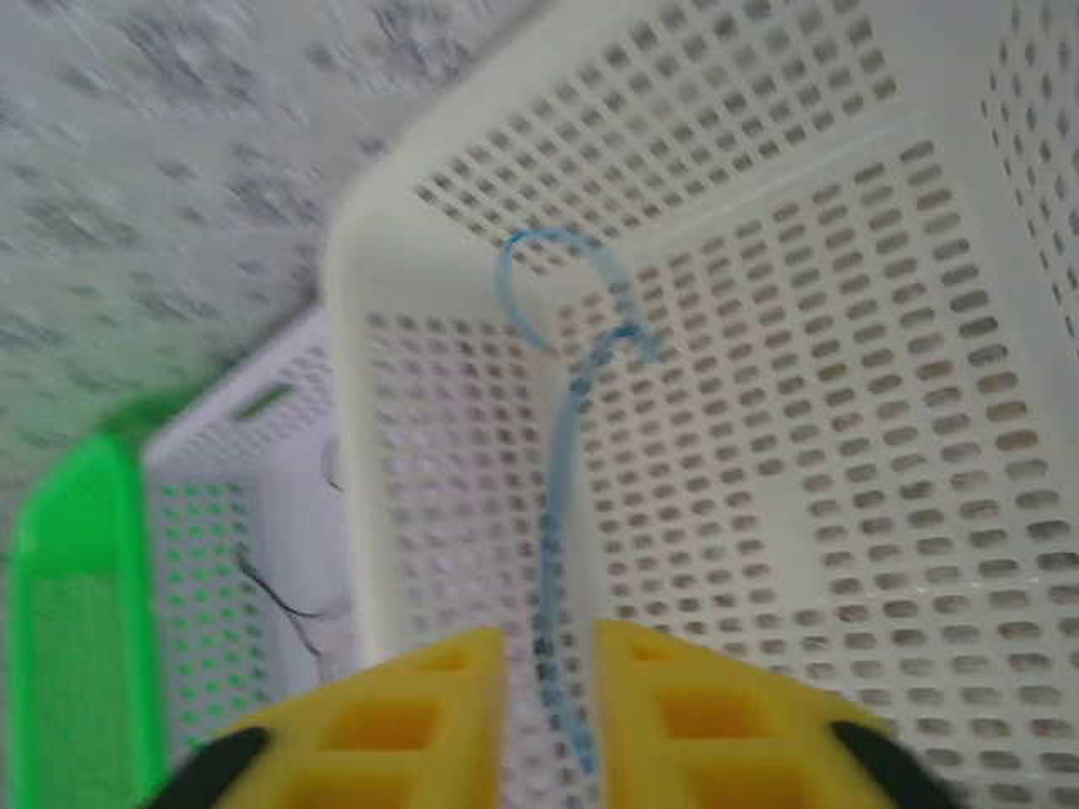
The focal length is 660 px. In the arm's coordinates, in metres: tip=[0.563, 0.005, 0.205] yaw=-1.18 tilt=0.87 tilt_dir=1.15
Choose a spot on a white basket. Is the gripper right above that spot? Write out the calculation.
White basket: pixel (821, 496)
Where the gripper would land: (869, 557)
Error right in the picture ≈ -0.014 m
Error up in the picture ≈ 0.022 m
Picture right, in the arm's axes = (cos(yaw), sin(yaw)) = (cos(-1.18), sin(-1.18)) = (0.381, -0.925)
Picture up, in the arm's axes = (-sin(yaw), cos(yaw)) = (0.925, 0.381)
Move = error right · picture right + error up · picture up = -0.014 · (0.381, -0.925) + 0.022 · (0.925, 0.381) = (0.015, 0.021) m
New position = tip + move = (0.563, 0.005) + (0.015, 0.021) = (0.578, 0.026) m
Length of the move = √(0.015² + 0.021²) = 0.026 m
Lined up (within 0.02 m)? 0.026 ≥ 0.02, so no
